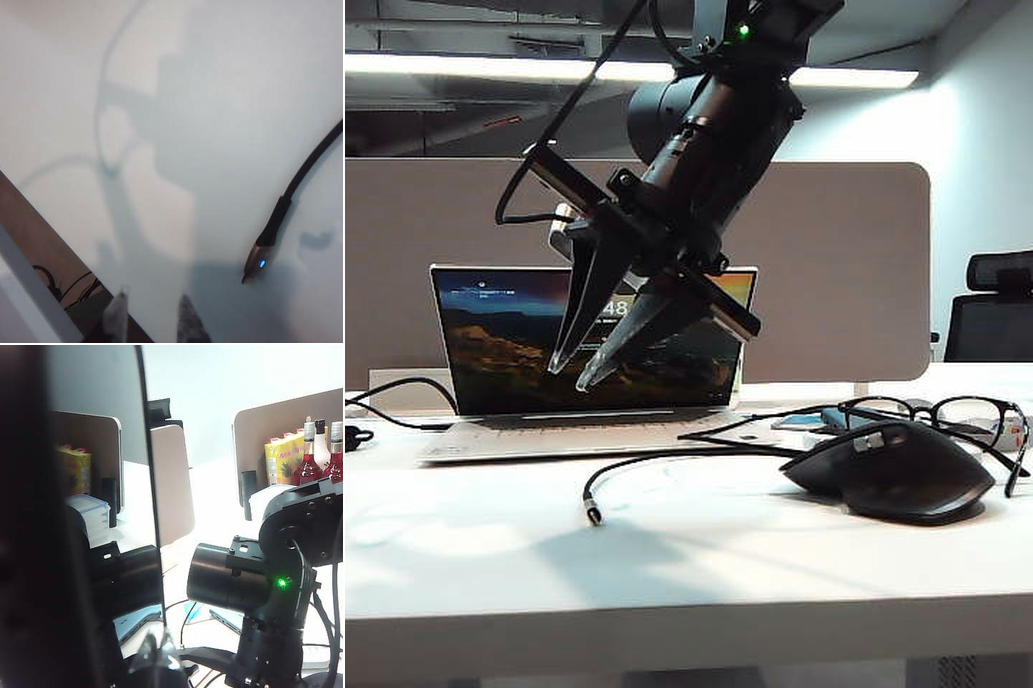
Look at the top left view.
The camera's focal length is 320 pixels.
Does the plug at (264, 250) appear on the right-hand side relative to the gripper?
yes
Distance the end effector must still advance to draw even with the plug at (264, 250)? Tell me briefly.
5.1 cm in the pointing direction.
